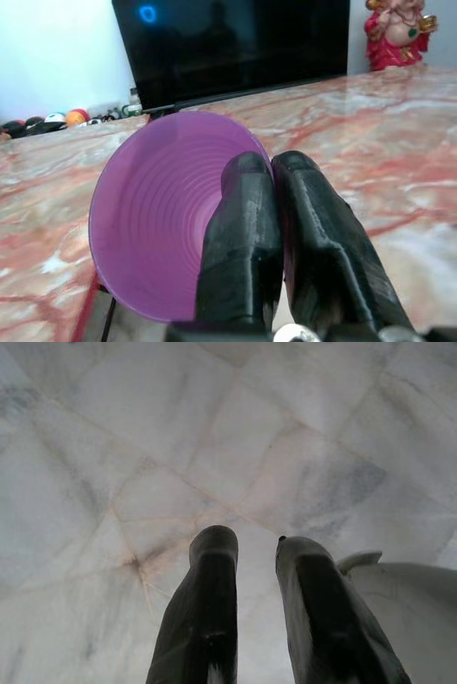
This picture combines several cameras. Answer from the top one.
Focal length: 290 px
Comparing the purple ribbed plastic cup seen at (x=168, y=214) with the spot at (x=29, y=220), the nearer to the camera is the purple ribbed plastic cup seen at (x=168, y=214).
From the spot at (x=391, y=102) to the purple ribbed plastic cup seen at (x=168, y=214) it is 72 cm.
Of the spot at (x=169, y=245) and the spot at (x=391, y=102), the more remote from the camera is the spot at (x=391, y=102).
